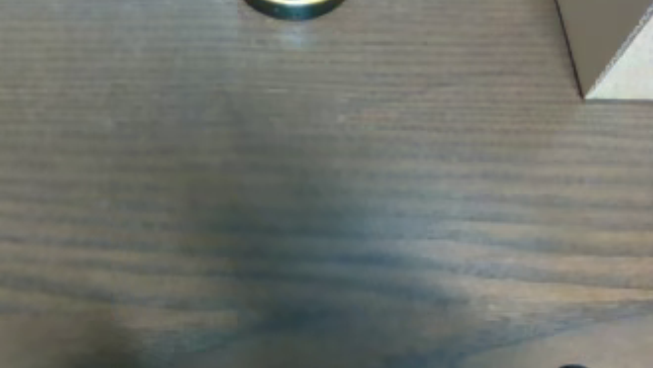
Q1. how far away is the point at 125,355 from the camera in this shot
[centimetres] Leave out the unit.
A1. 17.7

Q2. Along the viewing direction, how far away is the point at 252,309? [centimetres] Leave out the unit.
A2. 18.7

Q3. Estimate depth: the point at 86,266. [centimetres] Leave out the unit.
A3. 18.8

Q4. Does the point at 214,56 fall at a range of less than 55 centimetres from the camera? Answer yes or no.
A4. yes

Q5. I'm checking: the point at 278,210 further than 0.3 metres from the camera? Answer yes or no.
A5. no

